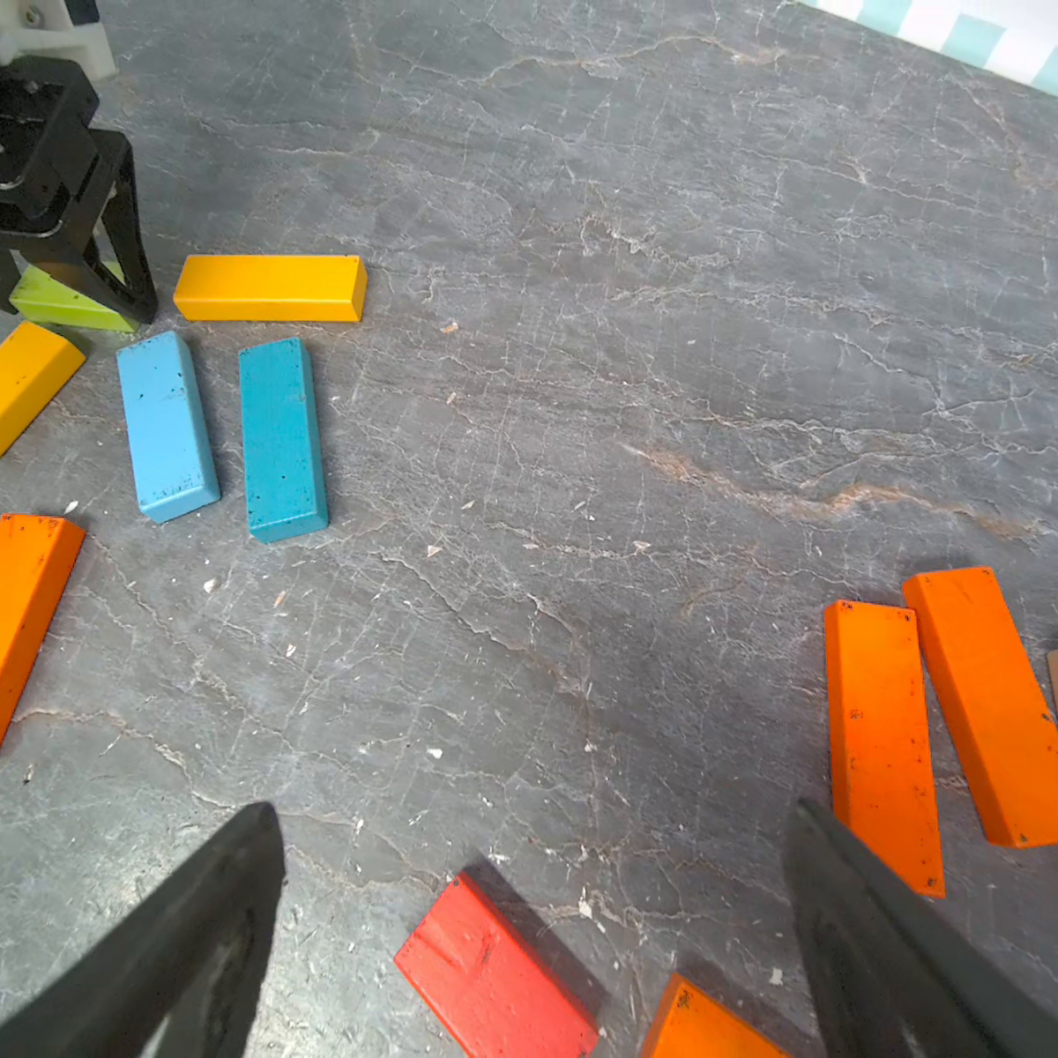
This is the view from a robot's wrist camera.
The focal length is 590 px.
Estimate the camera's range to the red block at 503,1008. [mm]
I'd estimate 181 mm.
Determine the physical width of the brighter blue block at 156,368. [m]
Approximately 0.034 m.
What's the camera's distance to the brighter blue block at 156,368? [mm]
281 mm from the camera.
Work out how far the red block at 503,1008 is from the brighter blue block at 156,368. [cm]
Roughly 28.4 cm.
